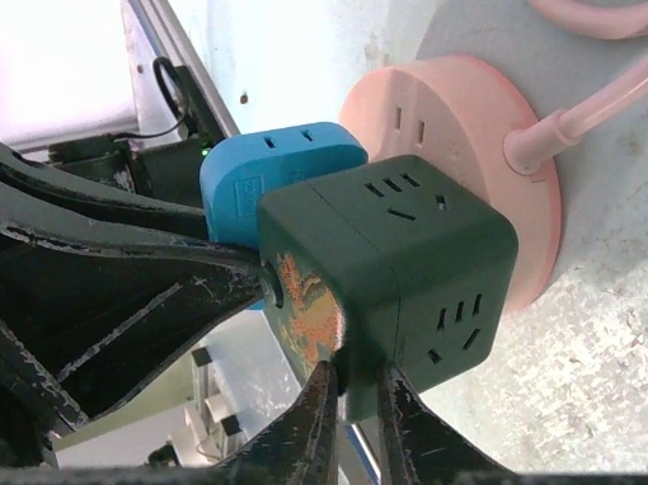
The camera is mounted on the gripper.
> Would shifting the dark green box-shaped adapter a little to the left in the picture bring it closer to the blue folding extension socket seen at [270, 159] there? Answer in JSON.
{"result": "yes"}
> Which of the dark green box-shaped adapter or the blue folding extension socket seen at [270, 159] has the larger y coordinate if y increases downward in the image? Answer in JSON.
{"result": "the dark green box-shaped adapter"}
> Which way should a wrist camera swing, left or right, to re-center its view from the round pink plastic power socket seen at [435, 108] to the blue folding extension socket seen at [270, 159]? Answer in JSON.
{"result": "left"}
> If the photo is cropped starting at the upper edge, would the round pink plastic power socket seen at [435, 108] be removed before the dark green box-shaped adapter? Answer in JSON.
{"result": "yes"}
